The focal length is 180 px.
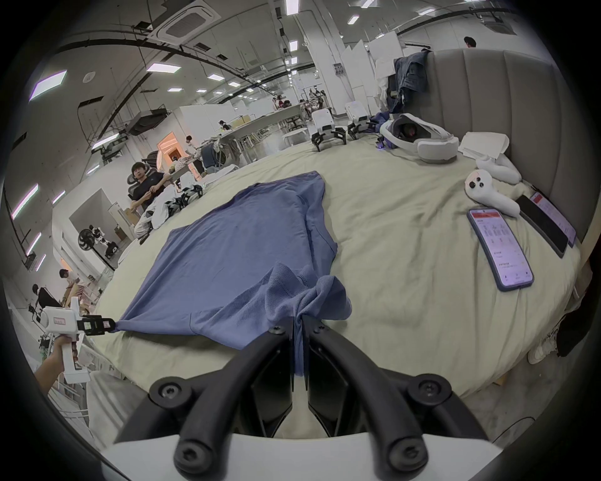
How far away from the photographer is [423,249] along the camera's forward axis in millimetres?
214

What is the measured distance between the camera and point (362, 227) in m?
0.292

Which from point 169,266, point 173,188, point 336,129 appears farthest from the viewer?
point 173,188

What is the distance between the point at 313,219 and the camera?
335 mm

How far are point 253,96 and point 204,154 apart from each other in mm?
5572

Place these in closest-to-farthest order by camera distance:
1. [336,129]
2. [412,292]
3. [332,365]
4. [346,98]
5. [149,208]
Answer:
1. [332,365]
2. [412,292]
3. [336,129]
4. [149,208]
5. [346,98]

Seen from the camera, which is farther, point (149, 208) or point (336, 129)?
point (149, 208)

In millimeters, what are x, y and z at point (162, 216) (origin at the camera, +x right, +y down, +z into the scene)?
(-878, -156, 900)

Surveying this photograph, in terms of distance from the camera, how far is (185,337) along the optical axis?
0.769 ft

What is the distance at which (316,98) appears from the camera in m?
5.100

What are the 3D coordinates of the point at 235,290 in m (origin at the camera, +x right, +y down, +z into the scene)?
(-0.110, 0.084, 0.278)

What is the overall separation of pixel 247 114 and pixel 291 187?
7401 millimetres

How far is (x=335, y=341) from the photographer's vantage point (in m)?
0.074

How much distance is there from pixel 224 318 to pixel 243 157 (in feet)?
9.105

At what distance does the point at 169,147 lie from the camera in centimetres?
519.4

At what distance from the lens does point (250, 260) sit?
0.322 metres

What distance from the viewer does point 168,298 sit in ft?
1.068

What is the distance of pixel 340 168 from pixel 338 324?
446 millimetres

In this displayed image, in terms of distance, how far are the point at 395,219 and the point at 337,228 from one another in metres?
0.104

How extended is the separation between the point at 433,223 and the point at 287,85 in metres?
7.508

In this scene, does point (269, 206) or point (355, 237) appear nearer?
point (355, 237)

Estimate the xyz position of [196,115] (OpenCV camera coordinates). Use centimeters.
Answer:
(-405.9, -484.0, 496.5)

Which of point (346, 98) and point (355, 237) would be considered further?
point (346, 98)
